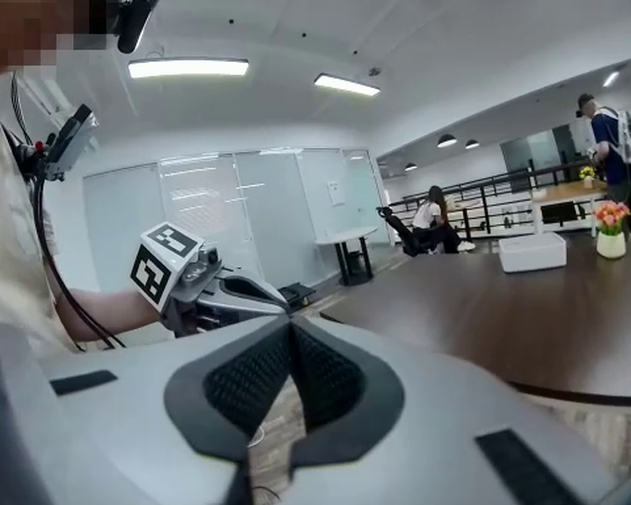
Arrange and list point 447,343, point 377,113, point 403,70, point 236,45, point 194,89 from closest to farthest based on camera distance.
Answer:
point 447,343, point 236,45, point 194,89, point 403,70, point 377,113

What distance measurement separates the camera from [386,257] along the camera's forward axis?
13.076ft

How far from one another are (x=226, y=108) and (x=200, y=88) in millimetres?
540

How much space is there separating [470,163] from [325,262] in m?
5.760

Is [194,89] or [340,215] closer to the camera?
[194,89]

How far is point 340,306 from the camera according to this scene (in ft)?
2.710

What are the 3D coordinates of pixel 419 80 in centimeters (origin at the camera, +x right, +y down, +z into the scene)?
(210.4, -314.1, 277.5)

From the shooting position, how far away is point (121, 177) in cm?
180.1

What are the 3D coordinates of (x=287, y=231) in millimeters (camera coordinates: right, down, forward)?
(-444, -336, 3186)

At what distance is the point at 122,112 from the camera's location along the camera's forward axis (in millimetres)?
1639

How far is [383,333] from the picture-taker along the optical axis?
0.583 meters

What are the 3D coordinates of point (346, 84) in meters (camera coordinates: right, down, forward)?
(0.518, -2.331, 2.219)

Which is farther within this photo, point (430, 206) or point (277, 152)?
point (277, 152)

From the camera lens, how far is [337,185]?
375.5 centimetres

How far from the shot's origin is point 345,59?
8.111 feet

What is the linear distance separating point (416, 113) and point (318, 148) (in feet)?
6.986

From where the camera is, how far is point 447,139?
4.087 metres

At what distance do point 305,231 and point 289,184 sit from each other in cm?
84.9

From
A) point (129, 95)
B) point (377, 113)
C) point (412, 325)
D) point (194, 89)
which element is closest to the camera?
point (412, 325)

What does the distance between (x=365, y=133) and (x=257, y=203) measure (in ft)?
10.736

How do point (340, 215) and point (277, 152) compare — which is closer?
point (277, 152)

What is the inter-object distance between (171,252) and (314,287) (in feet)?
10.704

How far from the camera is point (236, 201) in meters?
2.722
